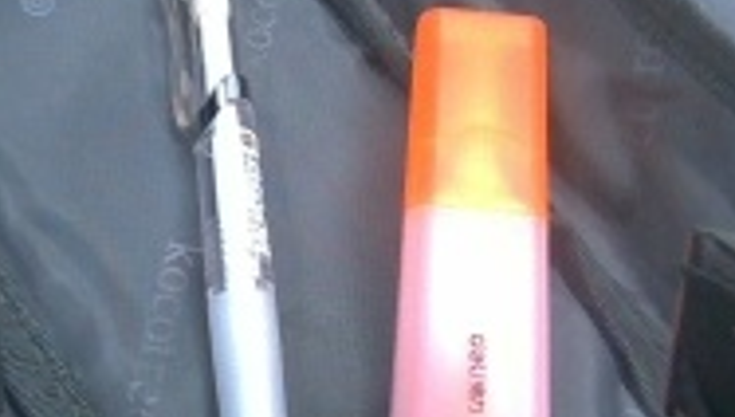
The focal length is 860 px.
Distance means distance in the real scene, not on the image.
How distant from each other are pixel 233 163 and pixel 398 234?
0.04 metres

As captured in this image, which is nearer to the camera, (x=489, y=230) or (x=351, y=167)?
(x=489, y=230)

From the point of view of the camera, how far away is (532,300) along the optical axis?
0.14m

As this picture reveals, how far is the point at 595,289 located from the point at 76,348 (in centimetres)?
9.7

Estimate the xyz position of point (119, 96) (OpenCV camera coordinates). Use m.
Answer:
(-0.049, -0.022, 0.163)

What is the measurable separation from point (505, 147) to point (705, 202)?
0.04 metres

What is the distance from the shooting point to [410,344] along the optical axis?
0.14 meters

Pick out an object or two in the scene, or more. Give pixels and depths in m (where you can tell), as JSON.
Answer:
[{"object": "case", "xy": [21, 49], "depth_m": 0.161}, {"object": "clear plastic pen", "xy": [229, 241]}]

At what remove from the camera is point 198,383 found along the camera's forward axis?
0.14m

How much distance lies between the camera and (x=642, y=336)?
170 mm

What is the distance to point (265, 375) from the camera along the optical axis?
14.0 centimetres

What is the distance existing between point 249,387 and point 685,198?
88 mm

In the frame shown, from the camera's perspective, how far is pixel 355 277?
160mm

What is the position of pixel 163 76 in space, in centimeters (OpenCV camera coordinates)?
(-4.1, -2.6, 16.8)

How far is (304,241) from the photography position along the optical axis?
0.16 m

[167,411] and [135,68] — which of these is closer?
[167,411]

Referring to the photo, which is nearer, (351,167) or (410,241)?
(410,241)

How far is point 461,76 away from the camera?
15.7 centimetres
